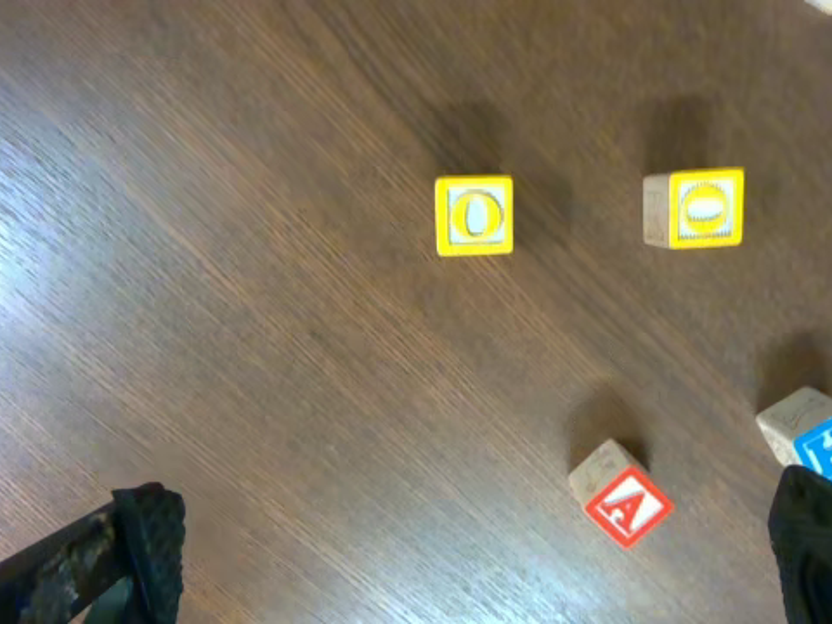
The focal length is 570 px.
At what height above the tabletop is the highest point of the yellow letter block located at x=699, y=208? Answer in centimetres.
It reaches 3.1 centimeters.
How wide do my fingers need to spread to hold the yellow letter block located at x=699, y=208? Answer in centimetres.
That'd be about 3.9 centimeters.
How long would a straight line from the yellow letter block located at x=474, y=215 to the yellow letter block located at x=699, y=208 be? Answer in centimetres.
I get 9.0 centimeters.
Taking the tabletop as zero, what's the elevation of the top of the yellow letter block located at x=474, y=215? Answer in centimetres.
Its top is 3.1 centimeters up.
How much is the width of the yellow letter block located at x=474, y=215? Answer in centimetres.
Best guess: 3.0 centimeters.
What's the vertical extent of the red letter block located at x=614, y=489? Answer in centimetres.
It's 3.1 centimeters tall.
